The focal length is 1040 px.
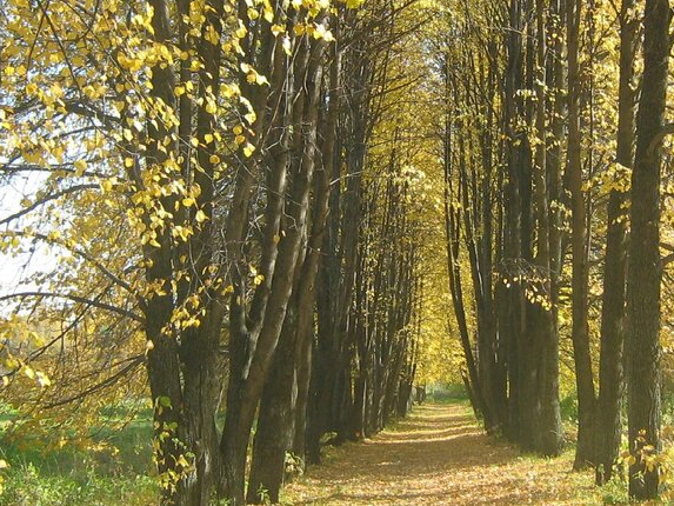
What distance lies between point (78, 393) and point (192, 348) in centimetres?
239

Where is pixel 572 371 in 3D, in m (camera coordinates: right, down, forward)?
(8.60, 4.32, 37.62)

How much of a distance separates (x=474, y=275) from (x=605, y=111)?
36.4ft

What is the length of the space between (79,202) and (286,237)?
4.14m

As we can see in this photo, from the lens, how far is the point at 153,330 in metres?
11.6

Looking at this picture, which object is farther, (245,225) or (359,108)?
(359,108)

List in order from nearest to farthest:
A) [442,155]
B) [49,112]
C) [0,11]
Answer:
[0,11]
[49,112]
[442,155]

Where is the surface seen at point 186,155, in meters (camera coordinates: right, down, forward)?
(-1.61, -1.04, 11.17)

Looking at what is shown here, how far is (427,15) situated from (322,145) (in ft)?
19.7

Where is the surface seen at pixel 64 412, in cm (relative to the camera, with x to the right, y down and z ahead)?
(-351, 205, 1353)

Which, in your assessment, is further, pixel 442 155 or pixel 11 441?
pixel 442 155

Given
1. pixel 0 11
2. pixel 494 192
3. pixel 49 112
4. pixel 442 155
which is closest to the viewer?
pixel 0 11

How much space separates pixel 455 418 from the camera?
5993 centimetres

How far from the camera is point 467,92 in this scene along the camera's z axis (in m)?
28.4

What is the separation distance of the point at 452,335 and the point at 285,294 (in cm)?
4269

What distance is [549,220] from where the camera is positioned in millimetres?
21816

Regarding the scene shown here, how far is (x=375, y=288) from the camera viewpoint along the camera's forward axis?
33.3 meters

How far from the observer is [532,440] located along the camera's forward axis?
2394 cm

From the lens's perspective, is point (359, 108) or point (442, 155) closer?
point (359, 108)

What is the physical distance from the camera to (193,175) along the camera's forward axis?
1265 centimetres

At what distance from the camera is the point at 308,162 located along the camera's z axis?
52.9ft

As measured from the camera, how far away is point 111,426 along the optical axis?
16.0 metres

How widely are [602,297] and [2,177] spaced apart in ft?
35.9
